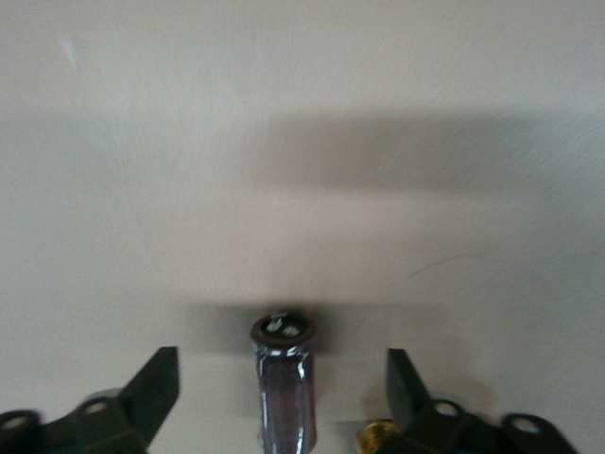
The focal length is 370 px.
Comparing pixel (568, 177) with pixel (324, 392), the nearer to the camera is pixel (568, 177).
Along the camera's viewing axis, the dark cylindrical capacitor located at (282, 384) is 15.9 centimetres out.
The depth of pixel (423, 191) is 16.0 centimetres.
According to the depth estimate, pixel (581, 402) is 17.7 centimetres from the camera.
